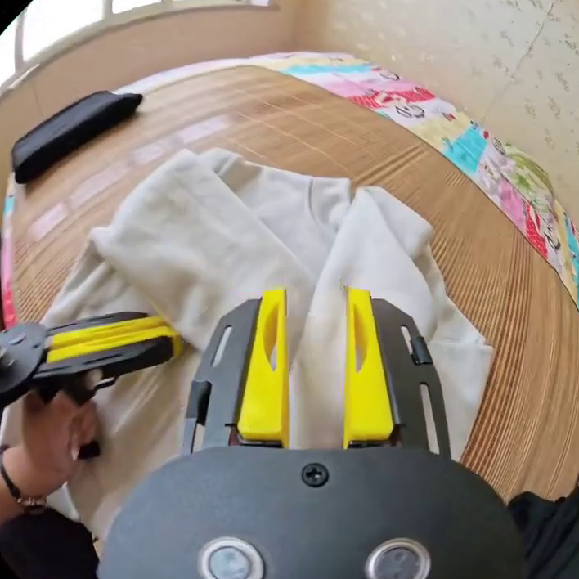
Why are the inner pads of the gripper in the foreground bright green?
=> They are yellow, not green.
Let me know the depth of the surface at (x=482, y=186). Answer in millimeters. Just the number.
=> 451
I want to know how far the surface at (x=145, y=408) is from the colourful patterned sheet at (x=495, y=168). Answer in millimeters. Just the number.
=> 1099
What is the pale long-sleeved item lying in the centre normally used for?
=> It is normally worn on the upper body as clothing.
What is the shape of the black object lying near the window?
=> Long and roughly rectangular.
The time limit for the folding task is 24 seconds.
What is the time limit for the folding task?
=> 24 seconds.
Which one is deeper in the image, the colourful patterned sheet at (x=495, y=168) or the woven bamboo mat at (x=446, y=225)?
=> colourful patterned sheet
